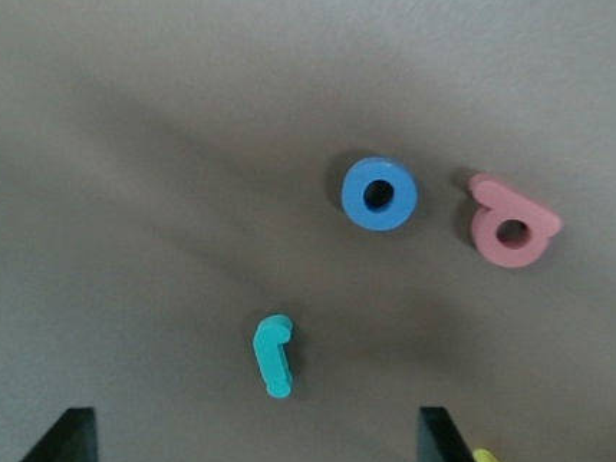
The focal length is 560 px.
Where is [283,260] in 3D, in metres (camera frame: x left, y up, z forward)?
(0.009, -0.011, 0.205)

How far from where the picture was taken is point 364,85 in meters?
0.179

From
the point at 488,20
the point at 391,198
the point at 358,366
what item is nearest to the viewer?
the point at 488,20

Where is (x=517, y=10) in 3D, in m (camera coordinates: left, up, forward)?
(-0.064, 0.067, 0.168)

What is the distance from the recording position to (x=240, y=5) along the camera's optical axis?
0.565 feet

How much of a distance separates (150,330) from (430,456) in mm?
125

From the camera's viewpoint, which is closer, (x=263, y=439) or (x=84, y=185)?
(x=84, y=185)

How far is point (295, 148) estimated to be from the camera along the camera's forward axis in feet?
0.619

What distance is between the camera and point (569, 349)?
211mm

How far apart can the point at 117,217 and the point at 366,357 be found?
0.357 feet

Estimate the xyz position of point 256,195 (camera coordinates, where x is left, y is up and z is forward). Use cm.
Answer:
(1.8, 1.3, 19.6)

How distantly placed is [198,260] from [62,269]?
0.054 metres

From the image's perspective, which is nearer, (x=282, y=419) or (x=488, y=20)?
(x=488, y=20)

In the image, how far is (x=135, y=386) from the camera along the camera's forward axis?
0.757 feet

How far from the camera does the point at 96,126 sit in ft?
0.624

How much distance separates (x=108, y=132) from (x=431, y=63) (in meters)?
0.111

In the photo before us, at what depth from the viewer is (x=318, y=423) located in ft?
0.761

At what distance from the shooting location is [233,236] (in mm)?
202

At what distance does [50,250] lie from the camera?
20.9 centimetres

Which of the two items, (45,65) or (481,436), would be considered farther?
(481,436)

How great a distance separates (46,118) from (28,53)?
0.073 ft

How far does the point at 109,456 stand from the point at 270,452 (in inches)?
2.84

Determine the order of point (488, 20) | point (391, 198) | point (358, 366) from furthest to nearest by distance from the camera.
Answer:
1. point (358, 366)
2. point (391, 198)
3. point (488, 20)
